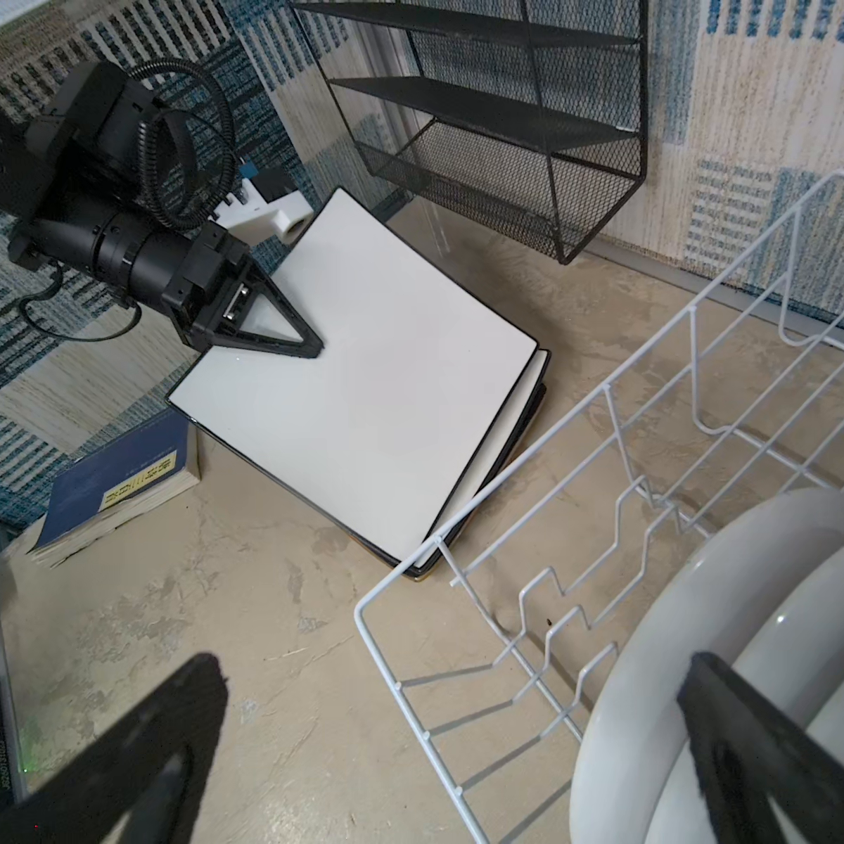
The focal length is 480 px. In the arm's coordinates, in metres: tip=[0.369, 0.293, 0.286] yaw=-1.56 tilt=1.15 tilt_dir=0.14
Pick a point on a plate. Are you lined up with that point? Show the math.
Plate: at (754, 560)
Spot straight below the gripper: (560, 773)
Error right in the picture ≈ 0.091 m
Error up in the picture ≈ 0.049 m
Picture right, in the arm's axes = (cos(yaw), sin(yaw)) = (cos(-1.56), sin(-1.56)) = (0.011, -1.000)
Picture up, in the arm's axes = (-sin(yaw), cos(yaw)) = (1.000, 0.011)
Move = error right * picture right + error up * picture up = 0.091 * (0.011, -1.000) + 0.049 * (1.000, 0.011) = (0.050, -0.090) m
Goal = tip + move = (0.369, 0.293) + (0.050, -0.090) = (0.419, 0.203) m
Distance to move = sqrt(0.050^2 + (-0.090)^2) = 0.103 m
Lined up (within 0.02 m)? 0.103 >= 0.02, so no
